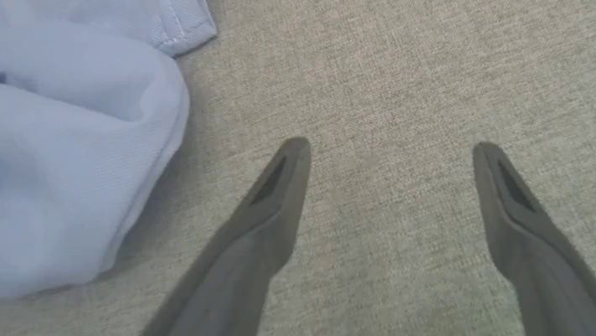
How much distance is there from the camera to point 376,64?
0.14 m

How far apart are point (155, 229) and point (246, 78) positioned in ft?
0.20

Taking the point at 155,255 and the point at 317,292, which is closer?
the point at 317,292

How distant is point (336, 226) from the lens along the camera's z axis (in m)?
0.13

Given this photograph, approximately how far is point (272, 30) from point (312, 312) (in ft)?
0.34

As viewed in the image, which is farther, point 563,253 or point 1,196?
point 1,196

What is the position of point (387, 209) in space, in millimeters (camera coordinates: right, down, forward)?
(27, 13, 125)

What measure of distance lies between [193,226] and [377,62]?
8.3 cm

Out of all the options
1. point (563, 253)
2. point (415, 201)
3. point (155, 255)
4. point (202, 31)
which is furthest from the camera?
point (202, 31)

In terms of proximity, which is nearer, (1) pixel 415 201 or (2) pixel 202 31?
(1) pixel 415 201

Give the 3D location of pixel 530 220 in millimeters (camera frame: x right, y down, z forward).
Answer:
(46, 11, 76)

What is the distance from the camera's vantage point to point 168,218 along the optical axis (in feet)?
0.50

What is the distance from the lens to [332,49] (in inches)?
5.84

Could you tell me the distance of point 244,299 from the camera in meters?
0.08

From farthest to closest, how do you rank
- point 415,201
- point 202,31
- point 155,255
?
point 202,31
point 155,255
point 415,201

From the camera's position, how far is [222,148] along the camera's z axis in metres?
0.15

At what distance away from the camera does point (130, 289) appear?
0.15 meters

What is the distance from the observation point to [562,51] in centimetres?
11.6

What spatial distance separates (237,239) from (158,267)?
0.08 meters

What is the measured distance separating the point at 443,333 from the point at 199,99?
116 millimetres

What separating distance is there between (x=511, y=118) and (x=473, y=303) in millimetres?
55

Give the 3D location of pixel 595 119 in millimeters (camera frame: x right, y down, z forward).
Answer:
(88, -13, 107)

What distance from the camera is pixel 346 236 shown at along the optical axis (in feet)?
0.42
